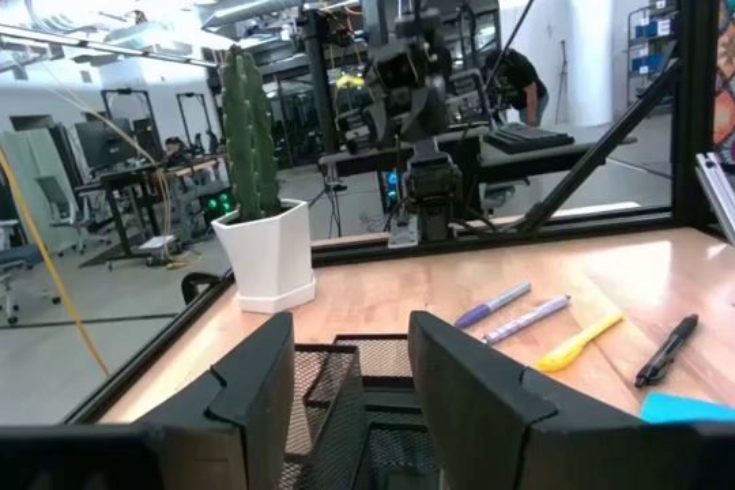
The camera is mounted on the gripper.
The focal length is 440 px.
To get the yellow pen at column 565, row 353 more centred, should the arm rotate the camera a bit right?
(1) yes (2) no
(1)
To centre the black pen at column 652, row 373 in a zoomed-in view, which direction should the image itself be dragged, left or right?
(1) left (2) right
(1)
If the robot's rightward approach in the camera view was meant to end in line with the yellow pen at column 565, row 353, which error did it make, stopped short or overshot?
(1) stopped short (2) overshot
(1)
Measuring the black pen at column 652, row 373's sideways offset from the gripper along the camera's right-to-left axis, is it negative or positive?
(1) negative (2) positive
(1)
